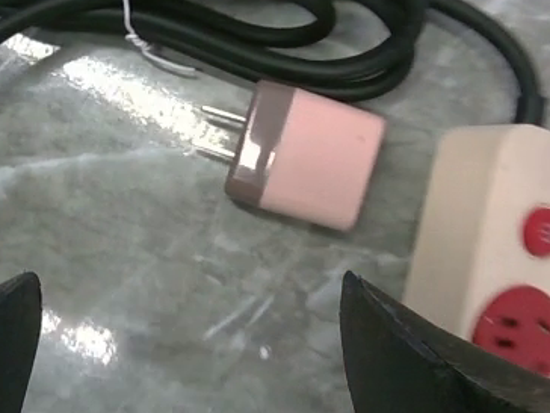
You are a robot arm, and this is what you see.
If the gripper needs to reach the beige power strip, does it go left or right from the camera's viewpoint?
right
If the beige power strip had to be moved to sit on the centre marker, should it go left or right?
left
